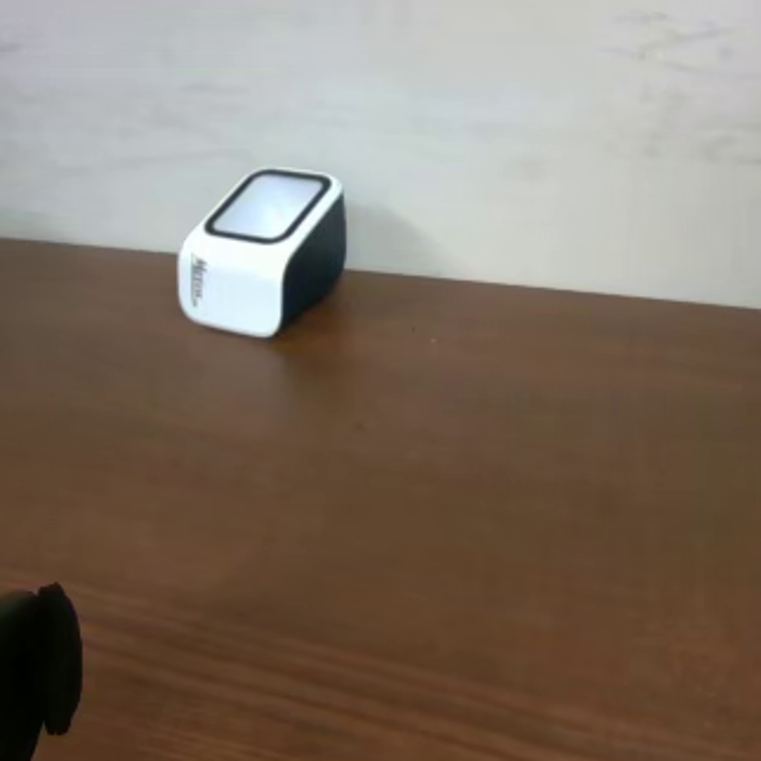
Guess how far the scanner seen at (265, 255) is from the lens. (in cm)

52.8

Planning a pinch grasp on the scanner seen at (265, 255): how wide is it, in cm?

12.6

